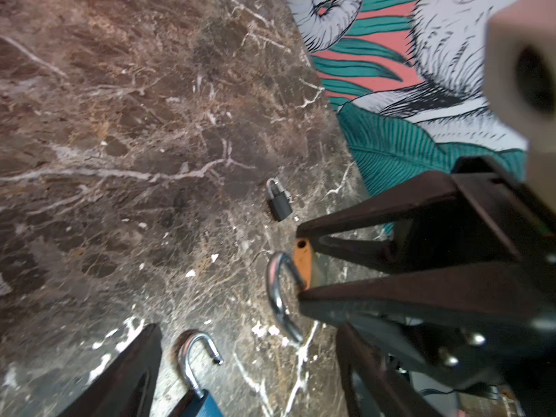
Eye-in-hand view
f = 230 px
**Question:** Which way is the lock located at (x=277, y=194) from the fingertips, left or right, and how far?
[1] right by 4.5 cm
[2] left by 4.5 cm
**Answer:** 1

**Question:** Find the depth of the lock located at (x=277, y=194).
[1] 30.7 cm
[2] 18.8 cm
[3] 81.6 cm
[4] 50.1 cm
**Answer:** 1

